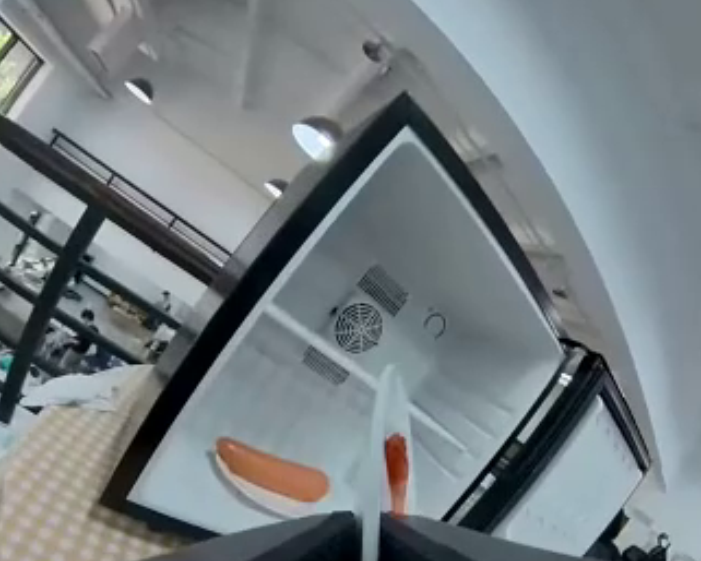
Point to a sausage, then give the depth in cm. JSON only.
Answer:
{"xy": [269, 472], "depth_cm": 36.0}

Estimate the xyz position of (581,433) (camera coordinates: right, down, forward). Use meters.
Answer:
(0.326, 0.200, 0.368)

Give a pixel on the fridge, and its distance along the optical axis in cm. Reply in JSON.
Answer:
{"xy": [359, 324], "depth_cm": 50.4}

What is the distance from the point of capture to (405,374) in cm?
56.0

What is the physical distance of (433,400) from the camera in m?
0.52

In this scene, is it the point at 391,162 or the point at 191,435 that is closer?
the point at 391,162

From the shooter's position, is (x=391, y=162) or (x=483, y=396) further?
(x=483, y=396)

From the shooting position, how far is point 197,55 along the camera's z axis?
3.96 meters

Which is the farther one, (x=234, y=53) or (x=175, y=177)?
(x=175, y=177)

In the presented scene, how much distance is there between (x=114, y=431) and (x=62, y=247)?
766mm

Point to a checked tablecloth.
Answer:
[55,487]

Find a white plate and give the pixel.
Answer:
[381,435]

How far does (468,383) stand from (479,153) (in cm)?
338.2

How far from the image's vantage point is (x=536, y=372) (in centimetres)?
42.0

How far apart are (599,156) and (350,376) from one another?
180.6 cm

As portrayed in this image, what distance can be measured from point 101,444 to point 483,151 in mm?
3699

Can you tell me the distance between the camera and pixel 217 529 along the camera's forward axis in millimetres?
261

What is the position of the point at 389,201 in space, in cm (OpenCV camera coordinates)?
(4.6, -9.4, 39.5)

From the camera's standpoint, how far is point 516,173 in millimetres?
1498

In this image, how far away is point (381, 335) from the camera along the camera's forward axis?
1.747 ft

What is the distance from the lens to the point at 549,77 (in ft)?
4.32
